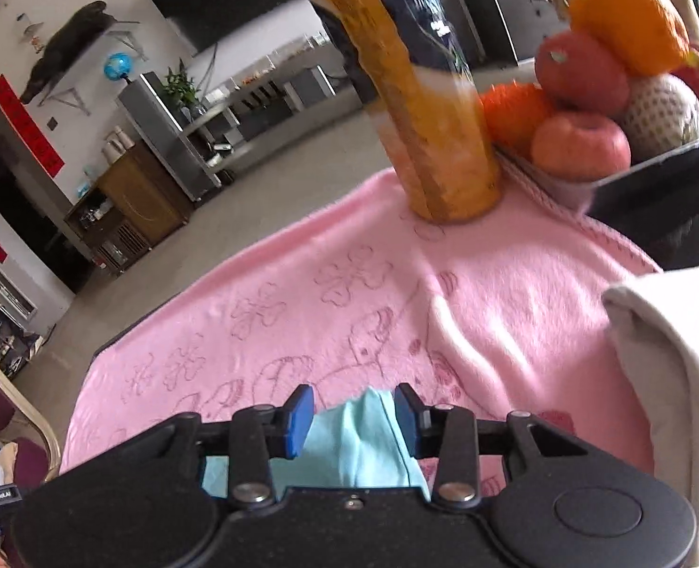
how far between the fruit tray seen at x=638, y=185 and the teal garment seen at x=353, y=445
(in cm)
27.5 cm
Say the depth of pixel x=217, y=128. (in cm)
194.7 cm
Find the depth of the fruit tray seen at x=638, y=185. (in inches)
7.6 in
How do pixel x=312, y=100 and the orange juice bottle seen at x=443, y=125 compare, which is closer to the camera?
The orange juice bottle seen at x=443, y=125
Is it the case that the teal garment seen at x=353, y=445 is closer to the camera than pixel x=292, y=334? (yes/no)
Yes
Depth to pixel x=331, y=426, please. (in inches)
7.3 in
